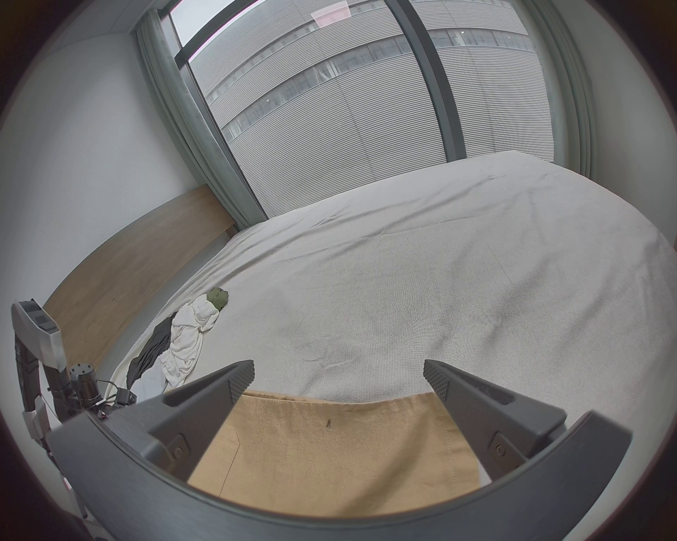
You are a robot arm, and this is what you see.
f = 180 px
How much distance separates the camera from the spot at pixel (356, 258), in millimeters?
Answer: Roughly 395 mm
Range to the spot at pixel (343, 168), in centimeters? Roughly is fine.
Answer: Roughly 106 cm
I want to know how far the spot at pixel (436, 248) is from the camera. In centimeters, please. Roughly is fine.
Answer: Roughly 32 cm
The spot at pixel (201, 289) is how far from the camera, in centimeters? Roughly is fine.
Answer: Roughly 67 cm
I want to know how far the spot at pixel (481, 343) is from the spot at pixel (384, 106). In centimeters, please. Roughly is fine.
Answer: Roughly 120 cm
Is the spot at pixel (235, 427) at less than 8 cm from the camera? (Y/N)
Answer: N
